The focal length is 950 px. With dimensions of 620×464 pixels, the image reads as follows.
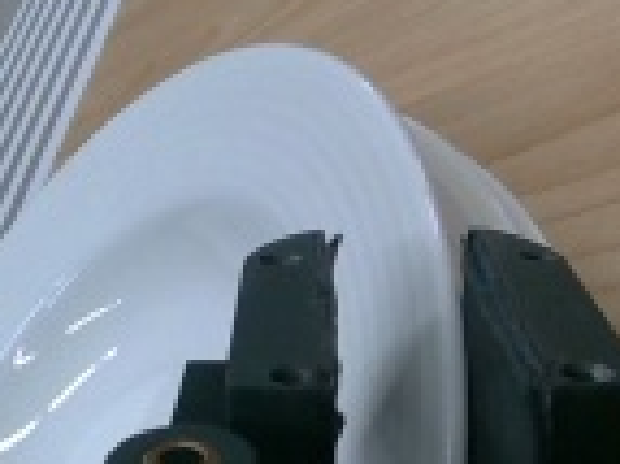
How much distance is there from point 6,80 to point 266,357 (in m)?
0.498

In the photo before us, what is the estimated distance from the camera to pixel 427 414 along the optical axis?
0.090 metres

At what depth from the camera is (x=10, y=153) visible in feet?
1.526

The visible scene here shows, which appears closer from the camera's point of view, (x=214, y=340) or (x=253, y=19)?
(x=214, y=340)

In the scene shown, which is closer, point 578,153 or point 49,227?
point 578,153

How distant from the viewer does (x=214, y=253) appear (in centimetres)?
19.9

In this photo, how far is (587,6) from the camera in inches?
8.77

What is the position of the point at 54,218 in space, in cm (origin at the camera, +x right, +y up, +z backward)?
(-6.3, 0.3, -23.5)

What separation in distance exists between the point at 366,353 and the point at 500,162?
0.380 ft

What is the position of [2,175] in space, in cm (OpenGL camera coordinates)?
(-14.9, 2.7, -46.0)

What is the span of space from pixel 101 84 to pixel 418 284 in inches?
13.70

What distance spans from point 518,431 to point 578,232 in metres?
0.118

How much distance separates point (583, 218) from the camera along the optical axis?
0.620ft

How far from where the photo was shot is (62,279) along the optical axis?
0.753ft

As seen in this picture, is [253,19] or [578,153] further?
[253,19]

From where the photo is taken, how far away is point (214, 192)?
193mm

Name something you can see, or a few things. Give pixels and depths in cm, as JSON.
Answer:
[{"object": "top plate", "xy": [119, 323], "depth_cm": 22.2}]

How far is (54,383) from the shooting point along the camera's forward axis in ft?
0.753
